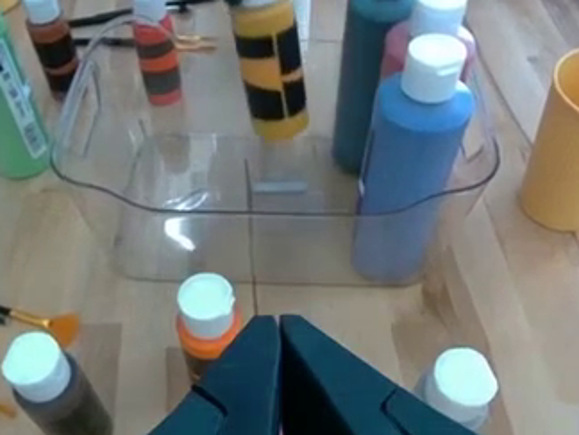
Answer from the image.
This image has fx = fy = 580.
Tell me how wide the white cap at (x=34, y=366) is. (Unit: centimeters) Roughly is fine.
3 cm
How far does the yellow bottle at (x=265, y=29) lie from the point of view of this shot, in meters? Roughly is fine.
0.29 m
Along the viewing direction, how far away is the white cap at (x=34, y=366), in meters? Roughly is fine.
0.26 m
